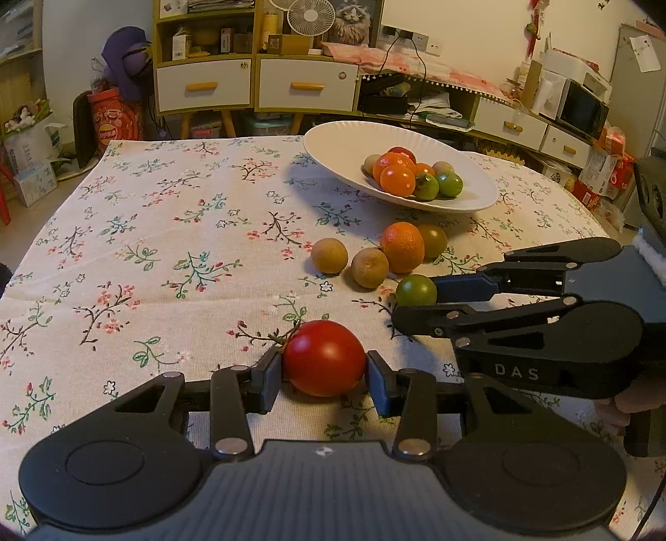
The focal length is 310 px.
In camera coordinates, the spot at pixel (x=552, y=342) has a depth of 0.091 m.
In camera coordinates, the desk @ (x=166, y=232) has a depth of 0.229 m.
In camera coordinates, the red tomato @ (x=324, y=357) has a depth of 0.131 m.
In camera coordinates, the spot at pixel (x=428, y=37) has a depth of 1.026 m.
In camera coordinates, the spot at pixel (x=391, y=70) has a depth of 0.926 m.
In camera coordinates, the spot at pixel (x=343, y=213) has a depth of 0.266 m.
